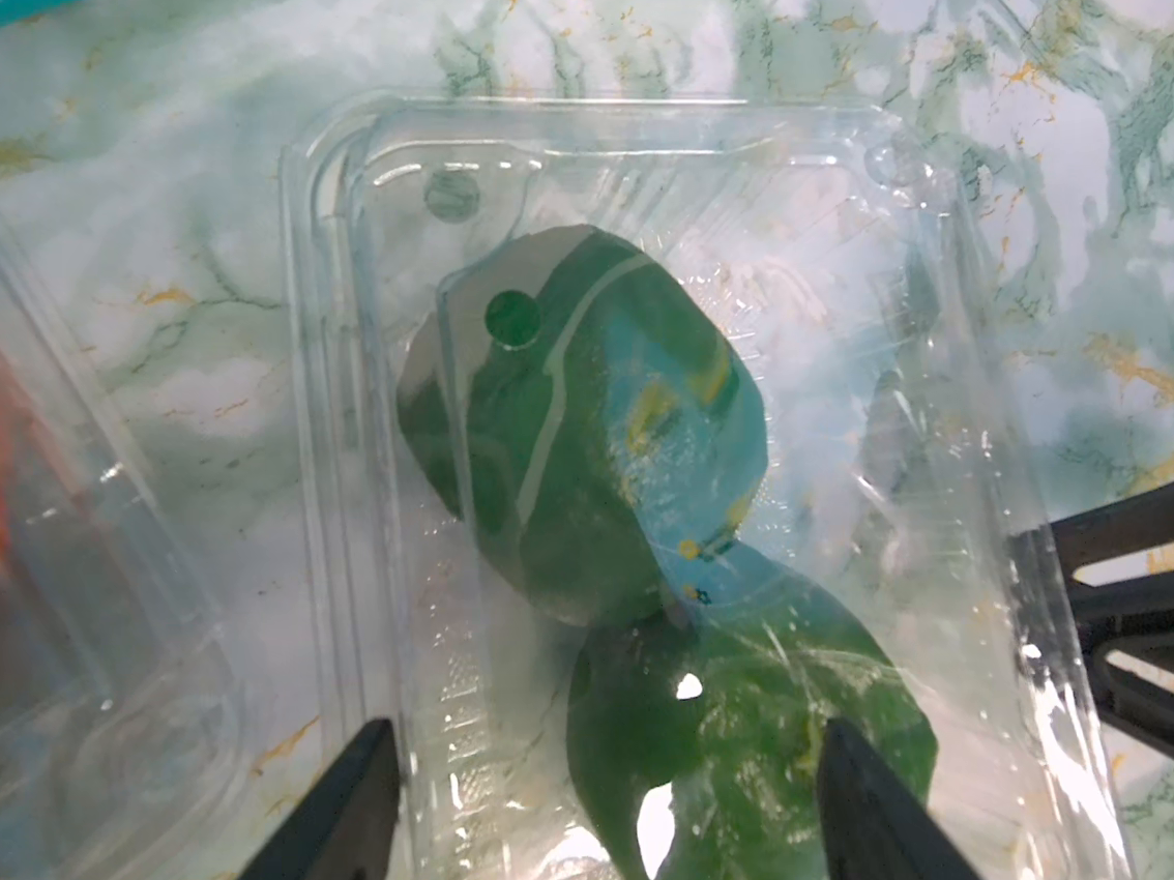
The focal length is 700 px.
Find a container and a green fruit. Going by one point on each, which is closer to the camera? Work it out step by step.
Container: pixel (794, 208), depth ≈ 21.6 cm
Green fruit: pixel (704, 700), depth ≈ 12.4 cm
Compare the depths: 12.4 < 21.6
Closer: green fruit
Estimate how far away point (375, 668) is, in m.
0.15
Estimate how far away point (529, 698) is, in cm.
16.2
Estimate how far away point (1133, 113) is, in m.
0.28
